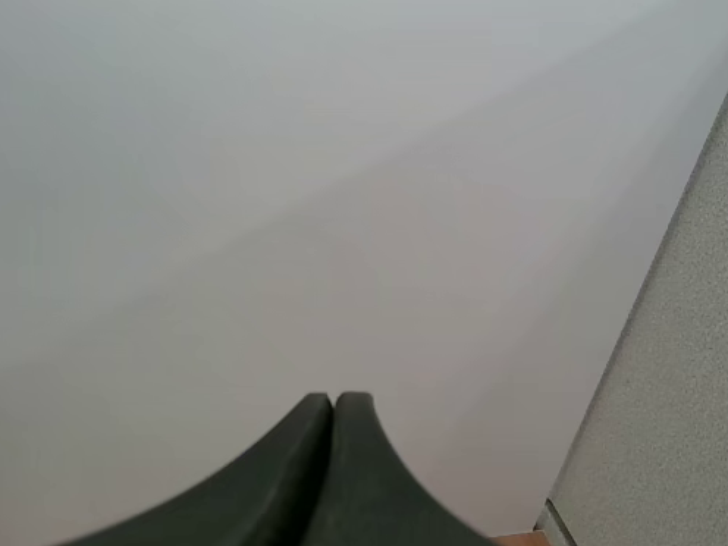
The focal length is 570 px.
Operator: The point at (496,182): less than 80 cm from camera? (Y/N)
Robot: Y
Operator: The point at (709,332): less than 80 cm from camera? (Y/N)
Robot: Y
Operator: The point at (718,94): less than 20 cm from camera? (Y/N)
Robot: N
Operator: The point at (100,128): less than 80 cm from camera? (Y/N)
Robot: Y
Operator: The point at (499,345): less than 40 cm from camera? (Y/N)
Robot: N
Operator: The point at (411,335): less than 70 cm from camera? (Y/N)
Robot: Y
